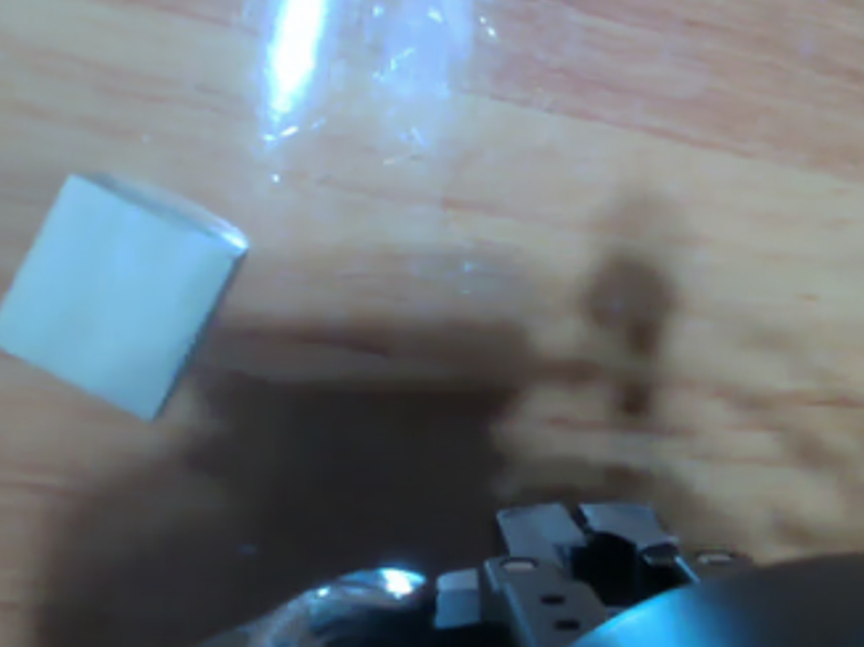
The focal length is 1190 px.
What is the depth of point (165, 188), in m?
0.358
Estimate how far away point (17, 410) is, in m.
0.361
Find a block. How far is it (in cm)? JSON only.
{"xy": [130, 262], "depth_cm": 31.0}
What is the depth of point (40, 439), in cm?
36.2
